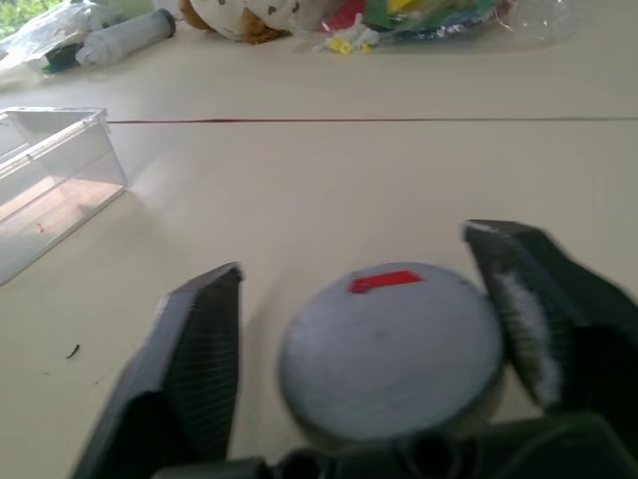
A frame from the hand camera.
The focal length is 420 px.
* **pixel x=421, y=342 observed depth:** 7.8 centimetres
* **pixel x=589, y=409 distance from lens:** 6.5 centimetres
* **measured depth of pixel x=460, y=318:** 8.1 centimetres
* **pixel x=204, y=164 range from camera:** 23.7 centimetres
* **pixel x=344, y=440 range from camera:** 6.8 centimetres
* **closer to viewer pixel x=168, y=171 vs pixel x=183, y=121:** pixel x=168, y=171
